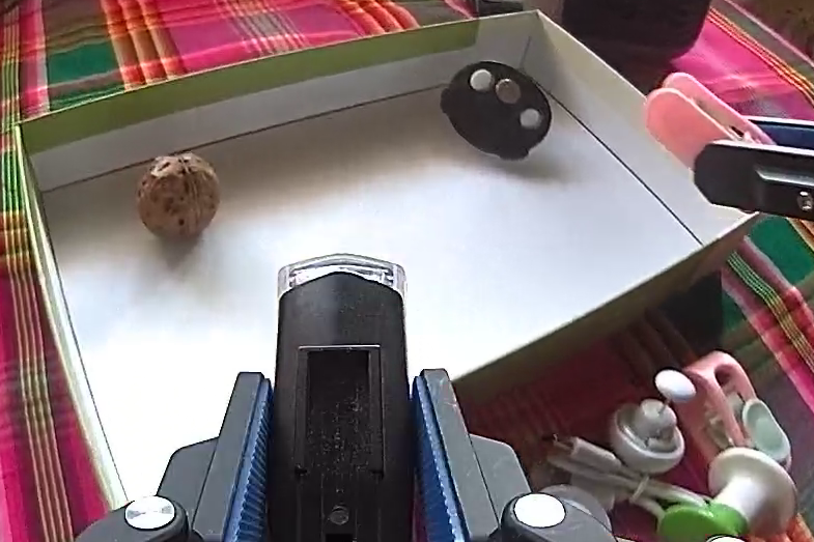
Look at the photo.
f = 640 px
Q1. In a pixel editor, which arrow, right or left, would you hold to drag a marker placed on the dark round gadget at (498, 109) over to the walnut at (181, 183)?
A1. Left.

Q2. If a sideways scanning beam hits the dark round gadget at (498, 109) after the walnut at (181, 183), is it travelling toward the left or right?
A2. Right.

